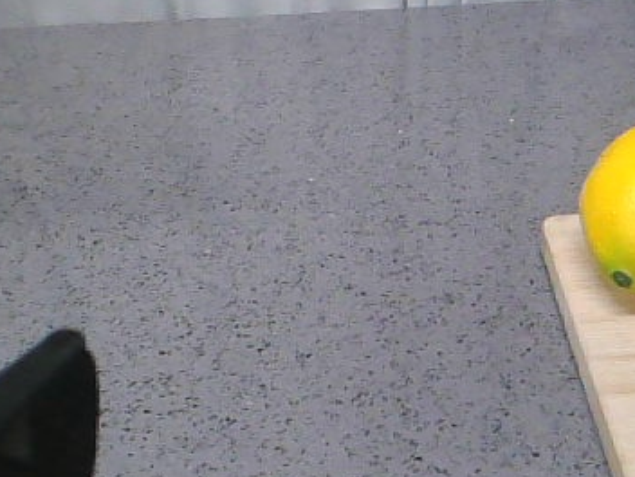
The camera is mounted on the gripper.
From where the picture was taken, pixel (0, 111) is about 62.4 cm away.
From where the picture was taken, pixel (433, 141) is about 54.6 cm away.
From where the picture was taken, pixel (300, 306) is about 43.5 cm away.
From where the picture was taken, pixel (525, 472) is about 34.8 cm away.
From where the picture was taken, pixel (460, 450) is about 35.9 cm away.
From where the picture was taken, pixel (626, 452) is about 32.9 cm away.
